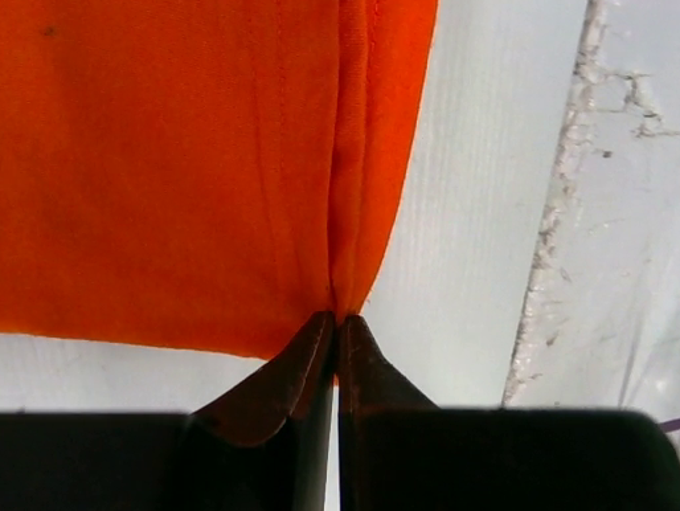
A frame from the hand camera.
From where the picture was taken, the spot at (455, 133) is about 220 millimeters away.
Of the spot at (237, 315) and the spot at (369, 107), the one nearer the lens is the spot at (369, 107).
The range from the camera to the spot at (283, 289) is 188 millimeters.
Comparing the spot at (158, 179) and the spot at (143, 499), the smaller distance from the camera belongs to the spot at (143, 499).
From the lens, the spot at (205, 195) is about 177 millimeters away.
A straight line from the spot at (237, 315) to the spot at (205, 195) would be 45 millimeters long.
In the real scene, the spot at (283, 289) and the spot at (369, 107) are separated by 70 millimeters, point to point.
